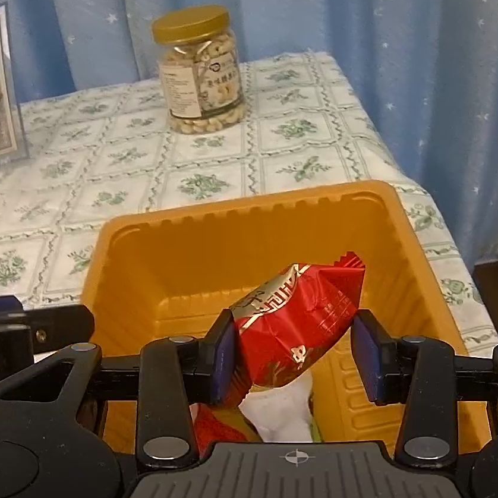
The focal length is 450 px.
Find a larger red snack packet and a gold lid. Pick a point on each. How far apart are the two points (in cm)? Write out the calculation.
Larger red snack packet: at (289, 321), depth ≈ 13.1 cm
Gold lid: at (196, 23), depth ≈ 45.5 cm
Offset in the image plane ≈ 26.6 cm
Depth offset = 45.5 - 13.1 = 32.4 cm
Distance = √(offset in the image plane² + depth offset²) = √(26.6² + 32.4²) = 41.9 cm
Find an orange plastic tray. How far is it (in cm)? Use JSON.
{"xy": [163, 273], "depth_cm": 32.1}
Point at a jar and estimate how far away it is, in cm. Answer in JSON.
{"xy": [199, 76], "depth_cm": 48.1}
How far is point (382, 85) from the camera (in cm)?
86.5
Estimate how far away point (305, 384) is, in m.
0.245
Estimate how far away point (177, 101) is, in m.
0.503
